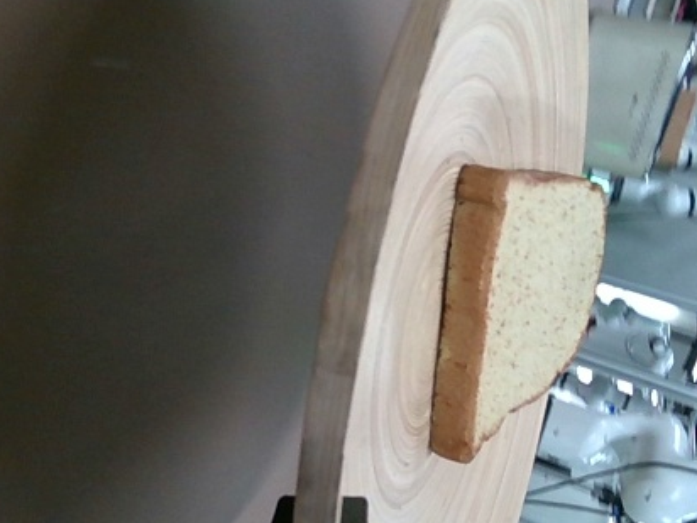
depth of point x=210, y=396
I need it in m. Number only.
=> 0.293
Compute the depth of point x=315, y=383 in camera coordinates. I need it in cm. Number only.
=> 12.1
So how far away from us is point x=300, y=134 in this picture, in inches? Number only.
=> 11.9
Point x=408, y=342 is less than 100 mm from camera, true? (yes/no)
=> no
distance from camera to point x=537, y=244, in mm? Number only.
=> 253
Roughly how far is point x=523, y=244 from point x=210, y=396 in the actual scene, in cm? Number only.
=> 15.2
